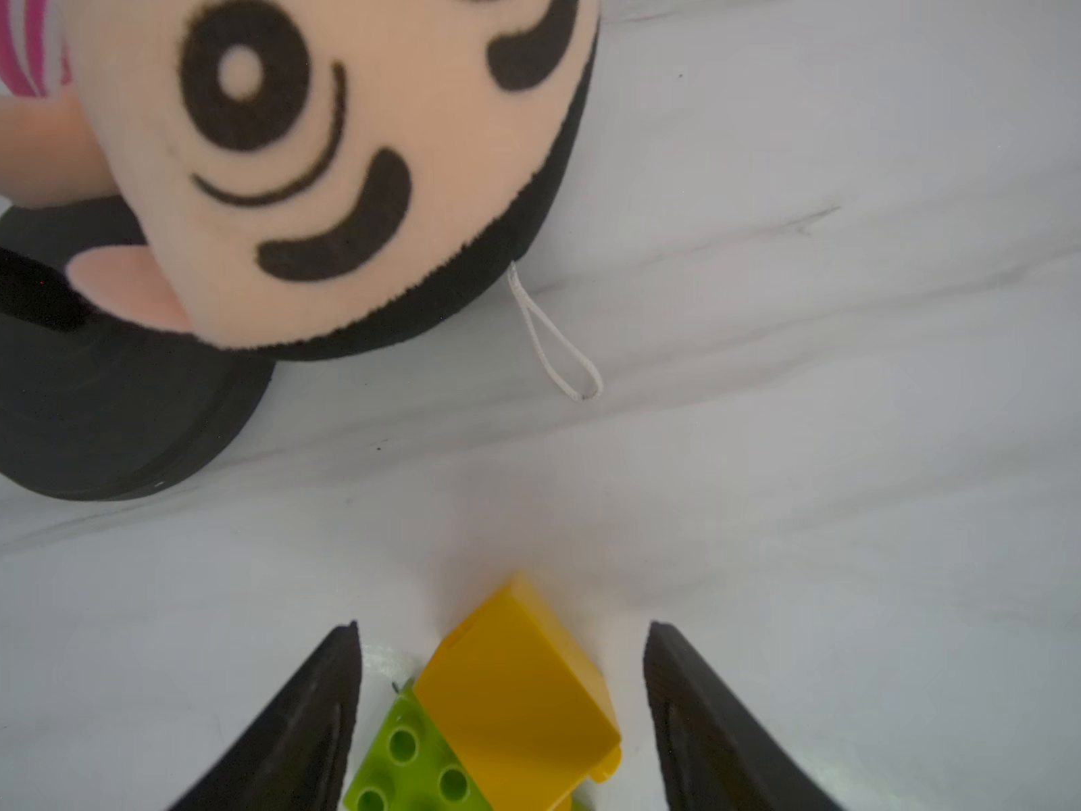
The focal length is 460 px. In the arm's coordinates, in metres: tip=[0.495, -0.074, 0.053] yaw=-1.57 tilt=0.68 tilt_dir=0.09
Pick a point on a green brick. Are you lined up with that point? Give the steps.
Green brick: pixel (413, 775)
Where the gripper would land, going straight down: (509, 636)
Error right in the image ≈ -0.027 m
Error up in the image ≈ -0.038 m
Image right, in the arm's axes = (cos(yaw), sin(yaw)) = (cos(-1.57), sin(-1.57)) = (0.001, -1.000)
Image up, in the arm's axes = (-sin(yaw), cos(yaw)) = (1.000, 0.001)
Move = error right · image right + error up · image up = -0.027 · (0.001, -1.000) + (-0.038) · (1.000, 0.001) = (-0.038, 0.027) m
New position = tip + move = (0.495, -0.074) + (-0.038, 0.027) = (0.457, -0.047) m
Length of the move = √((-0.038)² + 0.027²) = 0.047 m
Lined up (within 0.02 m)? 0.047 ≥ 0.02, so no
